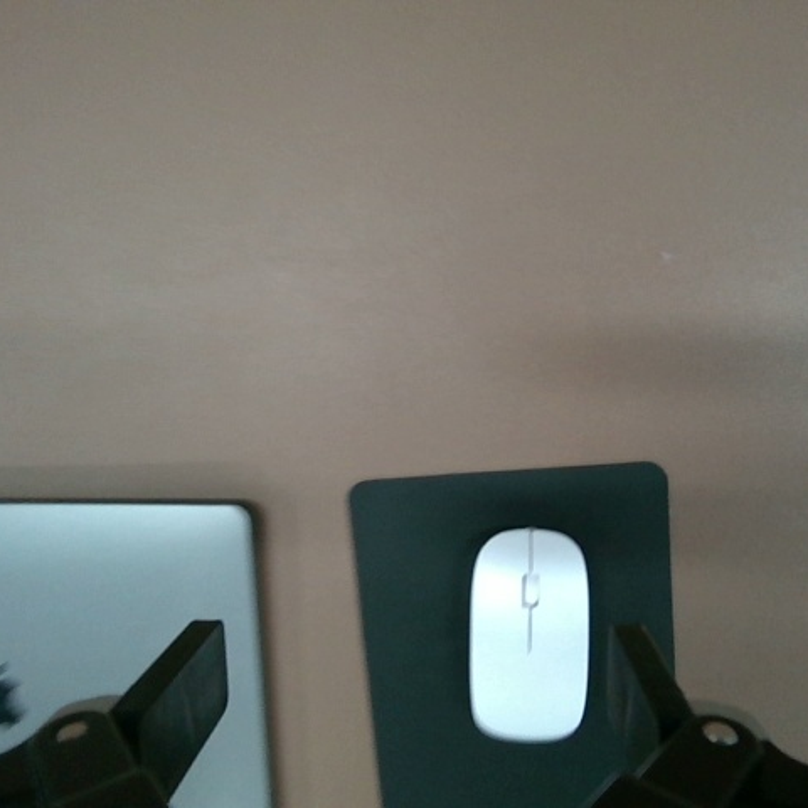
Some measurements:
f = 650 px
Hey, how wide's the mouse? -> 5.9 cm.
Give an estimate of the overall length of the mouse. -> 11.3 cm.
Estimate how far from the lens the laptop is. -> 34.6 cm.
